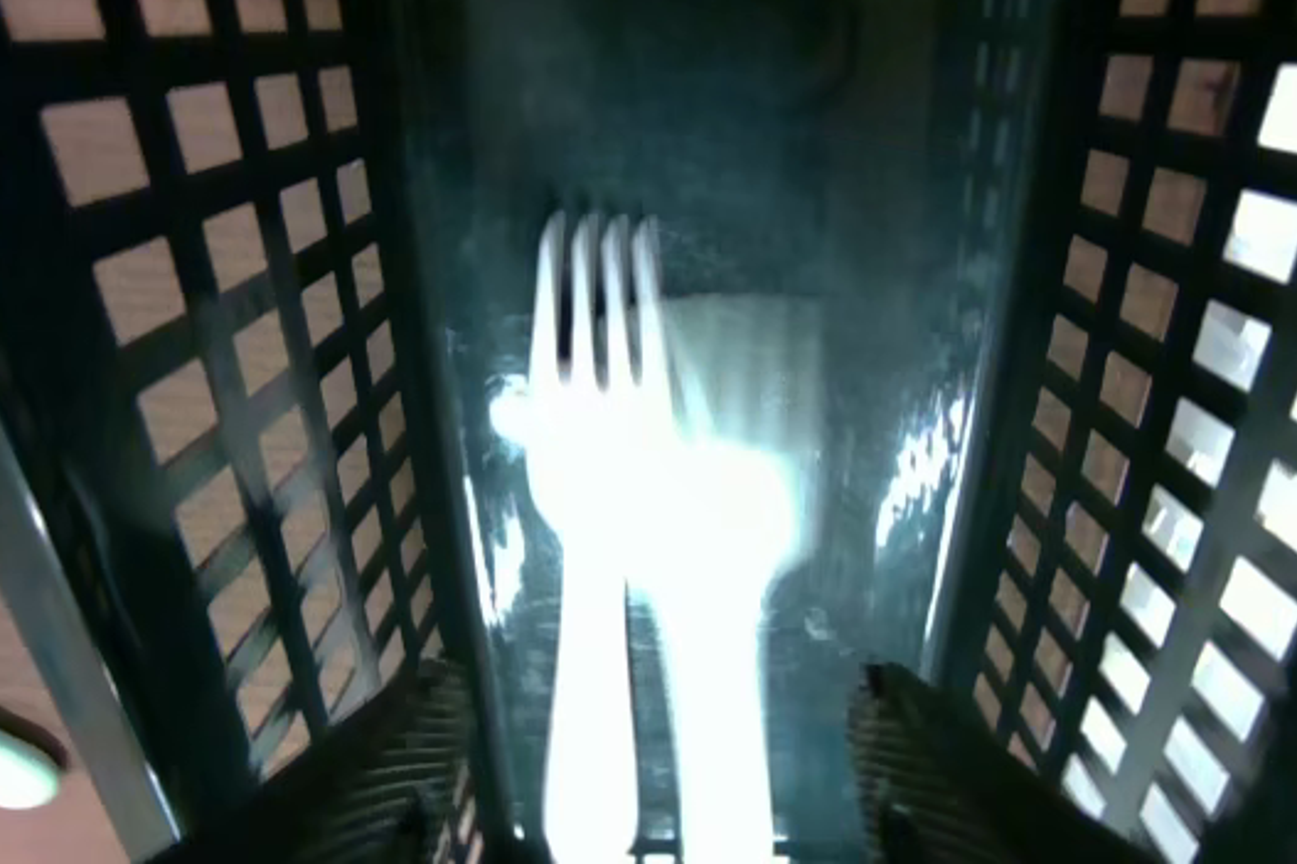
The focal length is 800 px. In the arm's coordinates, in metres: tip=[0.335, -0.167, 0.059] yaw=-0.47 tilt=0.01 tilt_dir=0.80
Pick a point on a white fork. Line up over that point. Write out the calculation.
White fork: pixel (601, 444)
Going straight down, the gripper lands at: (643, 468)
Error right in the picture ≈ -0.007 m
Error up in the picture ≈ 0.005 m
Picture right, in the arm's axes = (cos(yaw), sin(yaw)) = (cos(-0.47), sin(-0.47)) = (0.892, -0.453)
Picture up, in the arm's axes = (-sin(yaw), cos(yaw)) = (0.453, 0.892)
Move = error right * picture right + error up * picture up = -0.007 * (0.892, -0.453) + 0.005 * (0.453, 0.892) = (-0.004, 0.008) m
Goal = tip + move = (0.335, -0.167) + (-0.004, 0.008) = (0.331, -0.159) m
Distance to move = sqrt((-0.004)^2 + 0.008^2) = 0.009 m
Lined up already (within 0.02 m)? 0.009 < 0.02, so yes
